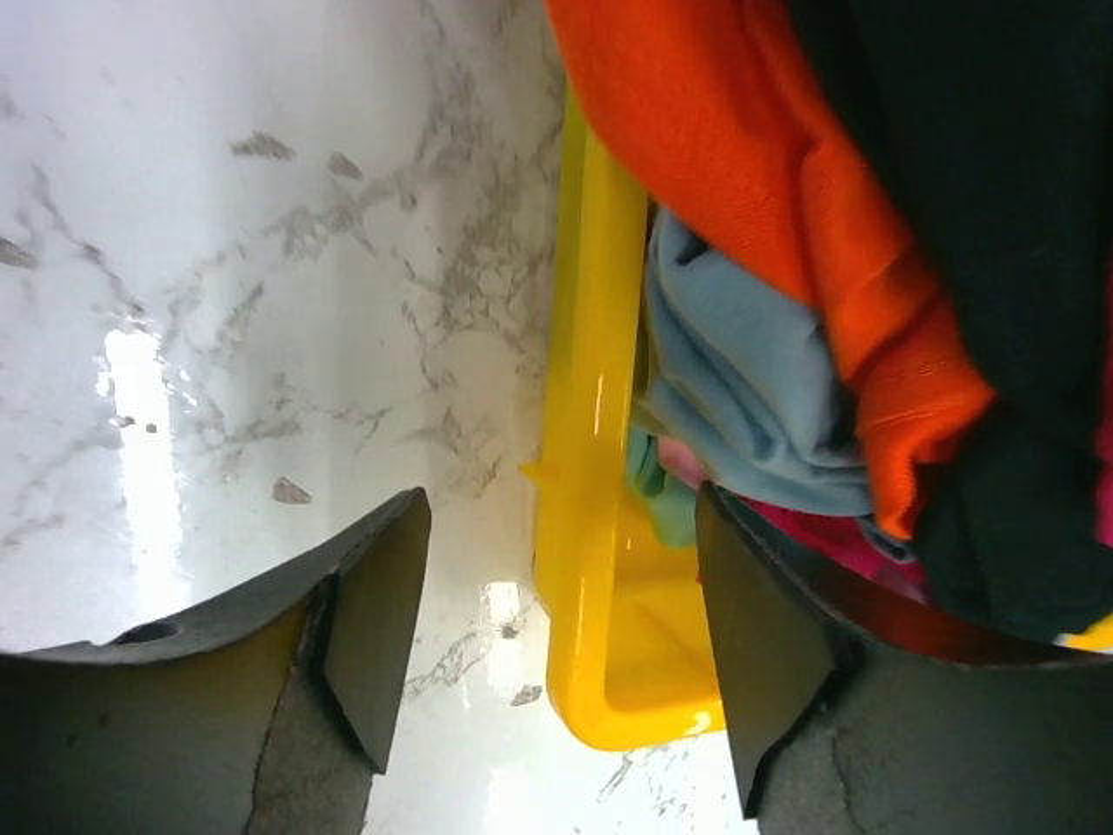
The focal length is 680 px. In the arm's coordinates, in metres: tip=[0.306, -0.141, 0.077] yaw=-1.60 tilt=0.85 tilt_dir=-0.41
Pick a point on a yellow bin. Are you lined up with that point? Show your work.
Yellow bin: at (632, 668)
Spot straight below the gripper: (479, 459)
Gap right in the picture ~ 0.032 m
Gap up in the picture ~ -0.054 m
Picture right, in the arm's axes = (cos(yaw), sin(yaw)) = (cos(-1.60), sin(-1.60)) = (-0.029, -1.000)
Picture up, in the arm's axes = (-sin(yaw), cos(yaw)) = (1.000, -0.029)
Move = gap right * picture right + gap up * picture up = 0.032 * (-0.029, -1.000) + (-0.054) * (1.000, -0.029) = (-0.055, -0.030) m
New position = tip + move = (0.306, -0.141) + (-0.055, -0.030) = (0.251, -0.171) m
Distance to move = sqrt((-0.055)**2 + (-0.030)**2) = 0.063 m
Lined up (within 0.02 m)? 0.063 >= 0.02, so no
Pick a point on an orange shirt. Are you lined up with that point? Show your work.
Orange shirt: at (698, 91)
Spot straight below the gripper: (479, 459)
Gap right in the picture ~ 0.013 m
Gap up in the picture ~ 0.077 m
Picture right, in the arm's axes = (cos(yaw), sin(yaw)) = (cos(-1.60), sin(-1.60)) = (-0.029, -1.000)
Picture up, in the arm's axes = (-sin(yaw), cos(yaw)) = (1.000, -0.029)
Move = gap right * picture right + gap up * picture up = 0.013 * (-0.029, -1.000) + 0.077 * (1.000, -0.029) = (0.077, -0.015) m
New position = tip + move = (0.306, -0.141) + (0.077, -0.015) = (0.383, -0.156) m
Distance to move = sqrt(0.077**2 + (-0.015)**2) = 0.078 m
Lined up (within 0.02 m)? 0.078 >= 0.02, so no
